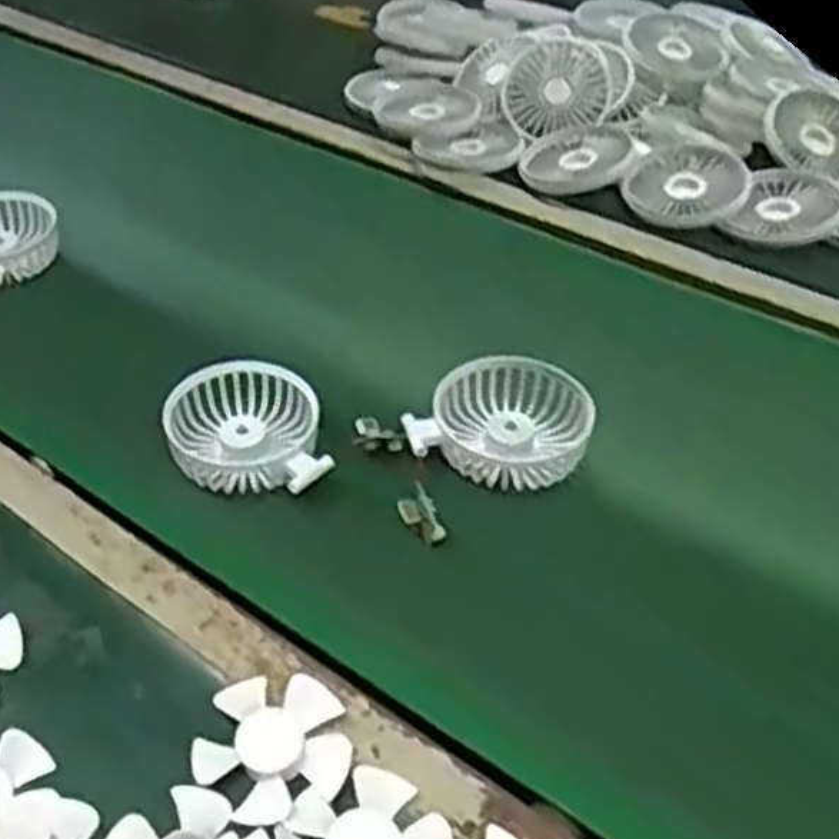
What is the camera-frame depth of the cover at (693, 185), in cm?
82.1
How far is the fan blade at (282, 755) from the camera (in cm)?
49.0
